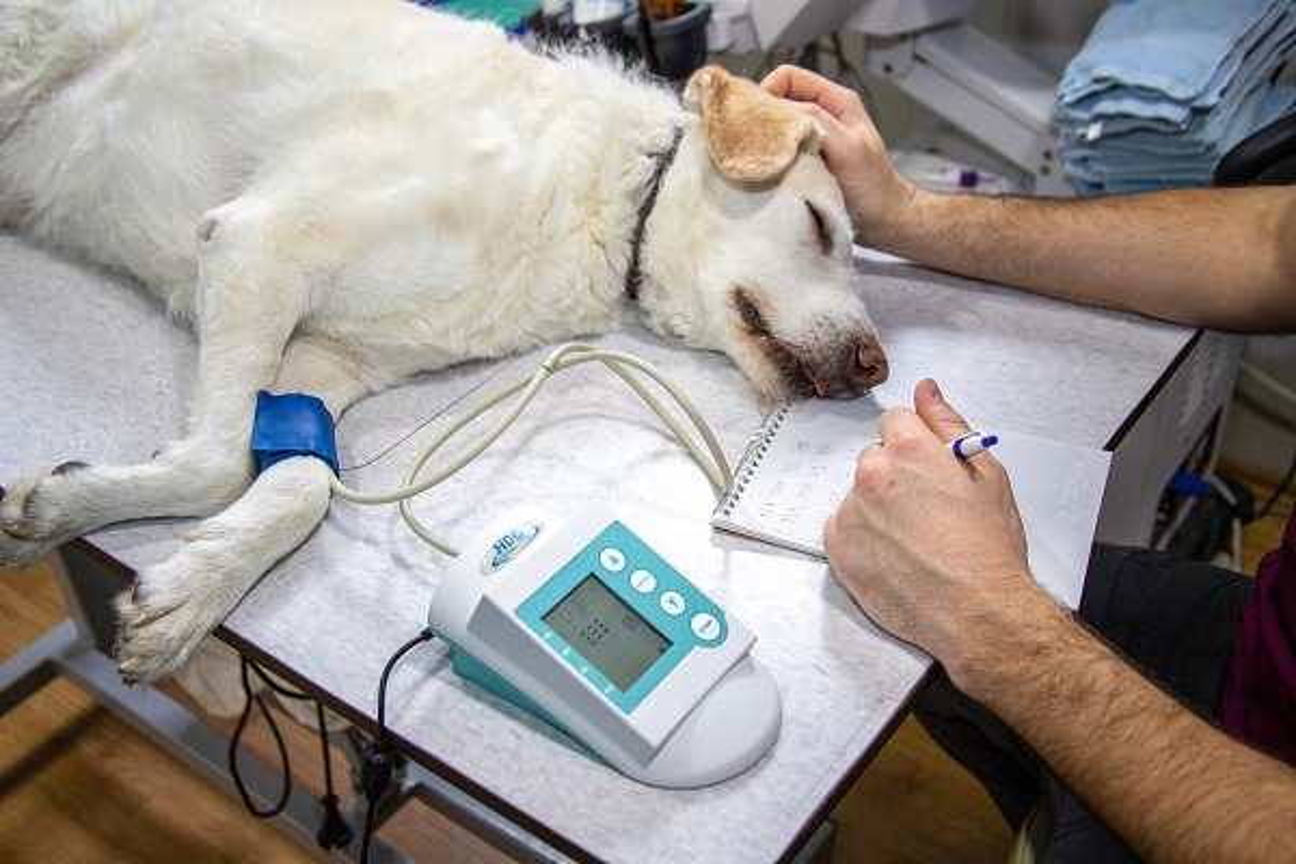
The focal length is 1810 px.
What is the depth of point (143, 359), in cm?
114.9
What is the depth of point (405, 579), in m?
0.980
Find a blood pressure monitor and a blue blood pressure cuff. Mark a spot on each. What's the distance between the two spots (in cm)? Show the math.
Blood pressure monitor: at (605, 646), depth ~ 88.3 cm
Blue blood pressure cuff: at (292, 430), depth ~ 105.5 cm
Difference across the image ~ 21.4 cm
Depth difference = 105.5 - 88.3 = 17.2 cm
Total distance = sqrt(difference across the image**2 + depth difference**2) = sqrt(21.4**2 + 17.2**2) = 27.5 cm
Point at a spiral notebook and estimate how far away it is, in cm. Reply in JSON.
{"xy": [828, 469], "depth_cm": 106.6}
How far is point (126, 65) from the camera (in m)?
1.275
